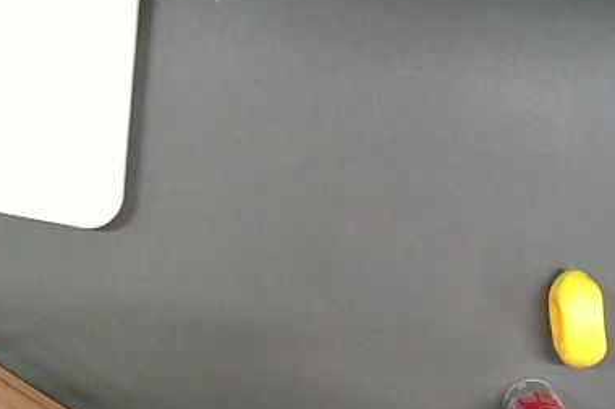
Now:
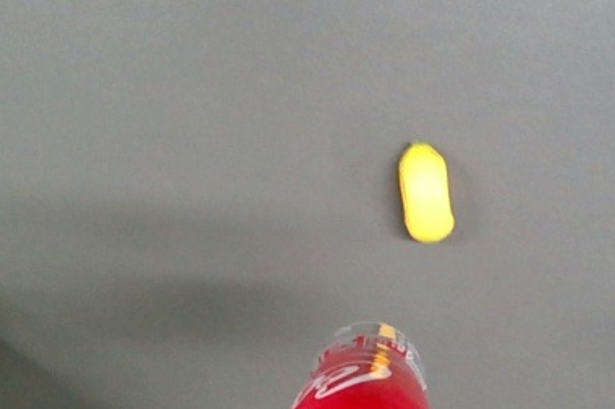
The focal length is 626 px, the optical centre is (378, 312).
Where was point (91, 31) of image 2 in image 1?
[263, 162]
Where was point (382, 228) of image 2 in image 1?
[531, 351]
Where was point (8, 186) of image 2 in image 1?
[166, 302]
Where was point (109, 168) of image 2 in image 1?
[263, 287]
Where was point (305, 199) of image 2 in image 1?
[452, 321]
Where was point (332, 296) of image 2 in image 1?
out of view
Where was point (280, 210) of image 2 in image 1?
[427, 331]
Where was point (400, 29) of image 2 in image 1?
[556, 162]
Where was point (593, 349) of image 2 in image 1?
out of view
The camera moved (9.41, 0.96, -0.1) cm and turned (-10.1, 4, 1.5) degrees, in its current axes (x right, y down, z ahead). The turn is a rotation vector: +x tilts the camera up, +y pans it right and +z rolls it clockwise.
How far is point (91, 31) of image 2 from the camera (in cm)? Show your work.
In image 1: (263, 162)
Lens distortion: small
With the camera's turn undone = (263, 162) rotated by (10.1, -4, -1.5) degrees = (203, 39)
Disparity in x = 203 - 91 = 112 px
Pixels from centre = 203 - 378 = -175 px
Depth = (focal length * move right - pixels from centre * move ahead) / disparity = (626 * 9.41 - (-175) * (-0.1)) / 112 = (5890.66 - 17.5) / 112 = 5873.16 / 112 = 52.4 cm
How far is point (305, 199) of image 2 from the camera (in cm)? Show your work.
In image 1: (452, 321)
Lens distortion: small
With the camera's turn undone = (452, 321) rotated by (10.1, -4, -1.5) degrees = (407, 209)
Disparity in x = 407 - 305 = 102 px
Pixels from centre = 407 - 378 = 29 px
Depth = (focal length * move right - pixels from centre * move ahead) / disparity = (626 * 9.41 - 29 * (-0.1)) / 102 = (5890.66 - (-2.9)) / 102 = 5893.56 / 102 = 57.8 cm
